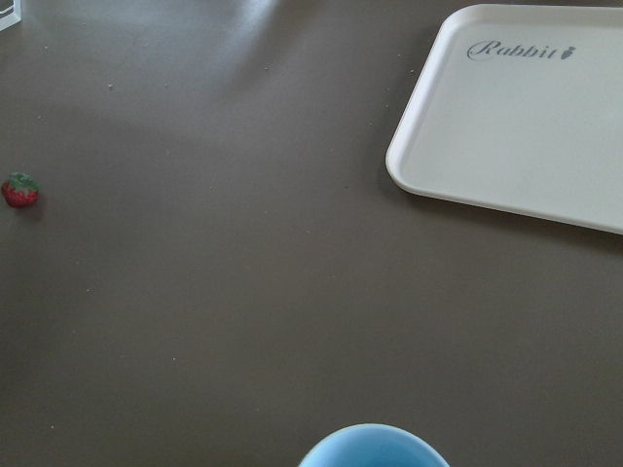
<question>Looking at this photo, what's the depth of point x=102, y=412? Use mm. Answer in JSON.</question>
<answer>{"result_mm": 325}</answer>
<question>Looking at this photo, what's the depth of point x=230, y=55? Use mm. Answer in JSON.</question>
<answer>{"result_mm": 509}</answer>
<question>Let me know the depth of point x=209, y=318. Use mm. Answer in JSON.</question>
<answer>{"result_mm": 343}</answer>
